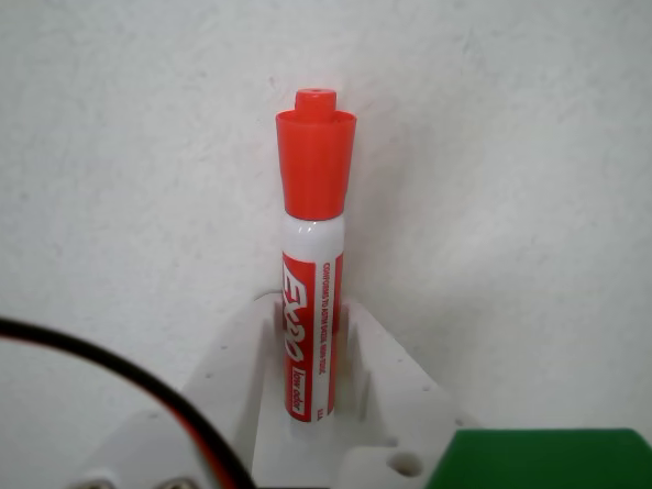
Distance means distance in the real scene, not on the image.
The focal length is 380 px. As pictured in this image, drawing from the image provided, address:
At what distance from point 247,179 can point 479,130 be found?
63 mm

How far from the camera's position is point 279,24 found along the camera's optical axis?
0.089m

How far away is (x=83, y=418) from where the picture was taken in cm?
14.7

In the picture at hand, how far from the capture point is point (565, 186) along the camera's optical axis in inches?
4.36

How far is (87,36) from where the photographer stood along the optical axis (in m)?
0.088

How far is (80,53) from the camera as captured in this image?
0.089 metres

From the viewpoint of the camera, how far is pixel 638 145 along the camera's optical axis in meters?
0.105

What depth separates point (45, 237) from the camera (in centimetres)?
10.9

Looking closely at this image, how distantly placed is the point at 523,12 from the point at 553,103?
24 mm

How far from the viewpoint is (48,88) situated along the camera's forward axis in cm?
9.2

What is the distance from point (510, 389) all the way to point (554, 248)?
0.062 meters

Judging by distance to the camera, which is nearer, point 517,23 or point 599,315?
point 517,23

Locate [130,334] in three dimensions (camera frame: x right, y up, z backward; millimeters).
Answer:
(-67, -31, -128)

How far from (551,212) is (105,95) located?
0.125 m

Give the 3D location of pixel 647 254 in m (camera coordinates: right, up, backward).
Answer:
(0.101, -0.003, -0.123)

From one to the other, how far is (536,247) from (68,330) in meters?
0.154

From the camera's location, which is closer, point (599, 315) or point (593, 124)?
point (593, 124)

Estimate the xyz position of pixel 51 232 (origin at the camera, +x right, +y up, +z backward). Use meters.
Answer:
(-0.080, 0.004, -0.109)

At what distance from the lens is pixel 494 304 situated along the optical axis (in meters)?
0.130

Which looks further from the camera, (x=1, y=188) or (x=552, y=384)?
(x=552, y=384)

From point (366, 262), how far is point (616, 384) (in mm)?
115
